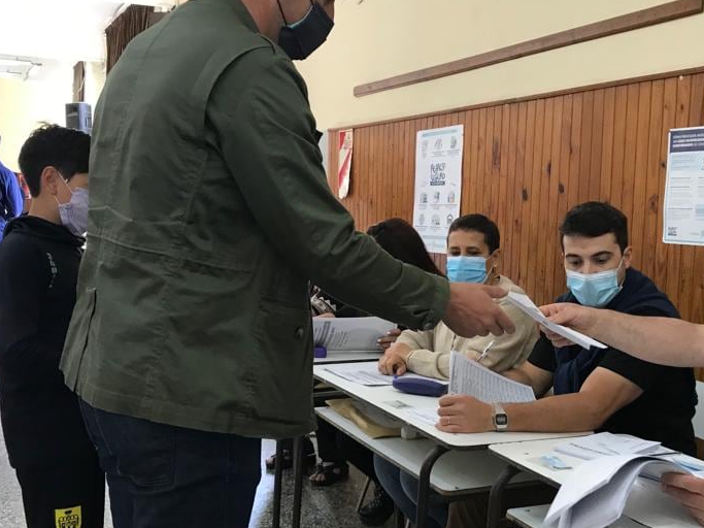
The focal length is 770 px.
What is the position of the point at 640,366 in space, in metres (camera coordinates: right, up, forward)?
(0.69, -0.24, 1.82)

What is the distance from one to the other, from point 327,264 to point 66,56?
37.2 ft

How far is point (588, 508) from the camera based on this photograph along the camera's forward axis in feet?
3.80

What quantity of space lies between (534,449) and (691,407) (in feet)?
1.84

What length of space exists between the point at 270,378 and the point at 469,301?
0.36m

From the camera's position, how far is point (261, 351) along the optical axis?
3.65 feet

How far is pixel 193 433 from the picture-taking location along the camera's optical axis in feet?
3.60

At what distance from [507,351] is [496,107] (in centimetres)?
145

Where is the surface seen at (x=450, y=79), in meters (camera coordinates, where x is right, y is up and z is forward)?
(0.50, 0.92, 3.91)

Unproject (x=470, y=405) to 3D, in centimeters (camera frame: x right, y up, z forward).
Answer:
(27, -32, 175)

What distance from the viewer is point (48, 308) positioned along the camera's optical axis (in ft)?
5.33

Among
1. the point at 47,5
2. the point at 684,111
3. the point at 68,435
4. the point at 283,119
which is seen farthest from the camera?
the point at 47,5

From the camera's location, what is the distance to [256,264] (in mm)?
1112

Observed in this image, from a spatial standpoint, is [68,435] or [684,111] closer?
[68,435]

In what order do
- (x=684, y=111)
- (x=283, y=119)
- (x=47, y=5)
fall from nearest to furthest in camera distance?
1. (x=283, y=119)
2. (x=684, y=111)
3. (x=47, y=5)

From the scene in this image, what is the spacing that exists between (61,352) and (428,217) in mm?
2751

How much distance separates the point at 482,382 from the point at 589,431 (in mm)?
276

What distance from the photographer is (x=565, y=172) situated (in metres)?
3.12

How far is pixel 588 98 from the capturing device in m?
3.01

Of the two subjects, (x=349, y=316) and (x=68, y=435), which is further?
(x=349, y=316)

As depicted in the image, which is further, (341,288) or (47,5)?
(47,5)

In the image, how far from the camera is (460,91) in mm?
3830

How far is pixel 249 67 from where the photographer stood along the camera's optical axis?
1.08m
